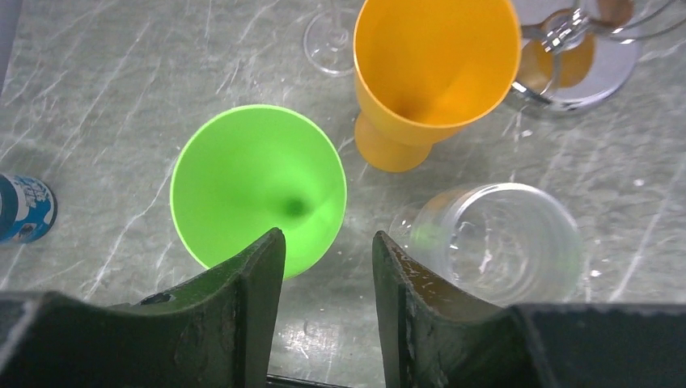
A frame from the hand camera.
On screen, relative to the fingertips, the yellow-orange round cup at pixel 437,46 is higher.
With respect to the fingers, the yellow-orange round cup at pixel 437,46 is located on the right.
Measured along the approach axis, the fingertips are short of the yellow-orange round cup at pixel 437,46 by 12.7 centimetres.
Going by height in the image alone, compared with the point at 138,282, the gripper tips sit higher.
